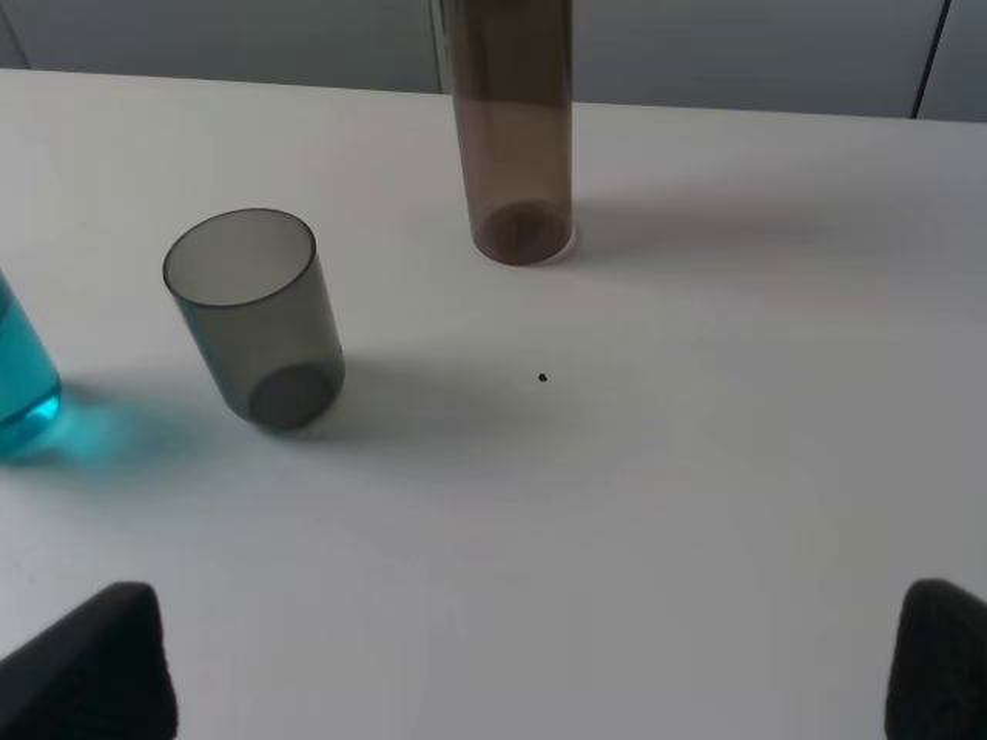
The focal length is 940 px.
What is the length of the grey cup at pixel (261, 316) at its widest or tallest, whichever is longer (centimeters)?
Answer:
9.7cm.
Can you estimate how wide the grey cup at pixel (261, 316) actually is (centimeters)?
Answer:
5.7cm.
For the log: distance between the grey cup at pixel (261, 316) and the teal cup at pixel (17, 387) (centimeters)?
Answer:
12.4cm.
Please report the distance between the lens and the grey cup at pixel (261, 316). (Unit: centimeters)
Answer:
36.8cm.
